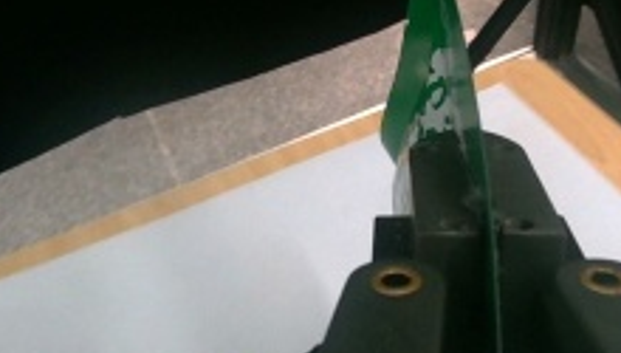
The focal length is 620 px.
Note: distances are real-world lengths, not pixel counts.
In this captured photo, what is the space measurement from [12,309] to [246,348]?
0.517ft

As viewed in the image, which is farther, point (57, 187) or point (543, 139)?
point (57, 187)

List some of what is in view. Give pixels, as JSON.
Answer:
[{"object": "bag", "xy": [427, 46]}]

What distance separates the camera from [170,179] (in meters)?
1.463

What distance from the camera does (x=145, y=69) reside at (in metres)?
1.240

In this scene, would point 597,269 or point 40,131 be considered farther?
point 40,131

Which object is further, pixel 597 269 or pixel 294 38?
pixel 294 38

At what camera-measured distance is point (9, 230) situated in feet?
4.692

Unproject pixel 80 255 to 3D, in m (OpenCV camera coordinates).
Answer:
(-0.152, 0.053, 0.447)

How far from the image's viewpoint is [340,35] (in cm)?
140.6

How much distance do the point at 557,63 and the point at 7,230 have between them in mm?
1352

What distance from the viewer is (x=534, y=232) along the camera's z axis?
0.076m

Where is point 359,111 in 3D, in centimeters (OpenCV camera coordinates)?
(12.7, -16.2, 152.8)

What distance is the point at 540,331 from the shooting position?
0.076 m

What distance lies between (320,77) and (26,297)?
1.261m

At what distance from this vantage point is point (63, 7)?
1.084 metres

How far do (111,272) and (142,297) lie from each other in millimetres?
32

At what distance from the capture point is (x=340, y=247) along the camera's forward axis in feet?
1.376
